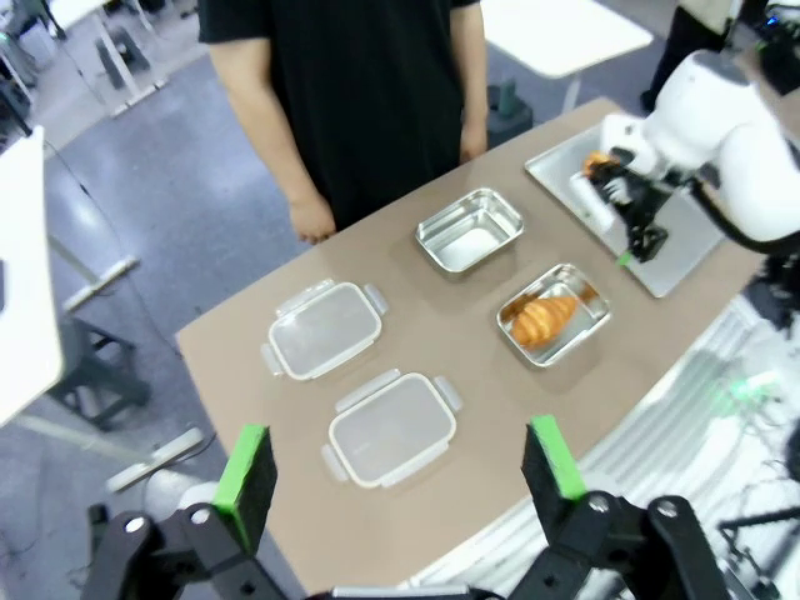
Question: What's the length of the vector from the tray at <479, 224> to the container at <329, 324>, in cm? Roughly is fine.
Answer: 35

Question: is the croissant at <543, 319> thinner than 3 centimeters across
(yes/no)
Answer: no

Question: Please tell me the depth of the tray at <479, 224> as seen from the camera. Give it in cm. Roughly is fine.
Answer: 88

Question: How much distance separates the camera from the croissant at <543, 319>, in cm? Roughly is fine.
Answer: 73

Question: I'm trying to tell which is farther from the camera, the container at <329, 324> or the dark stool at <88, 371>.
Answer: dark stool

